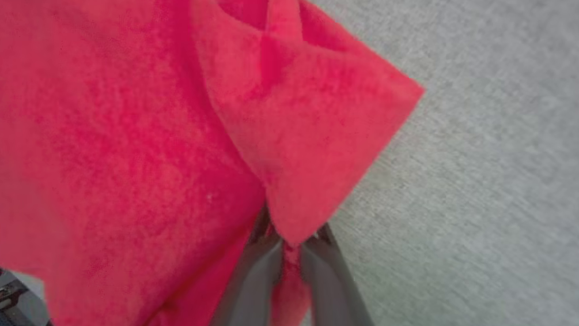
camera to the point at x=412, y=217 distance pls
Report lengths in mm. 105 mm
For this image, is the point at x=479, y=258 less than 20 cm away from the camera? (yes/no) yes
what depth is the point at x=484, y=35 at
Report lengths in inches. 4.0 in
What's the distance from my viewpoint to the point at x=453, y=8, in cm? 10.3 cm
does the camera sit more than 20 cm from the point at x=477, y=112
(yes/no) no
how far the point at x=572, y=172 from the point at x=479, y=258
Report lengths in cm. 4.4 cm
